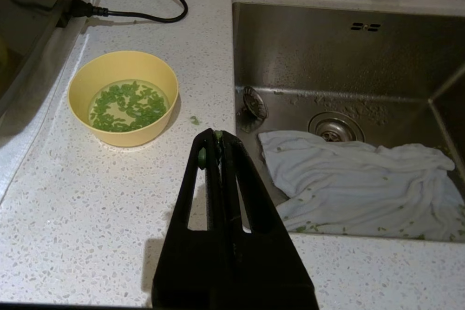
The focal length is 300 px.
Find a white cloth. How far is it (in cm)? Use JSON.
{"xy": [355, 181], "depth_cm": 47.3}
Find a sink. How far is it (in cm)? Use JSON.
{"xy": [355, 60], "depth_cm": 52.1}
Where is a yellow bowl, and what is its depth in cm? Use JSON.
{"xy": [123, 97], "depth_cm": 35.8}
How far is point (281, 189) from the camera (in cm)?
48.8
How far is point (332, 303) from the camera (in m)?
0.261
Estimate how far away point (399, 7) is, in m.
0.448
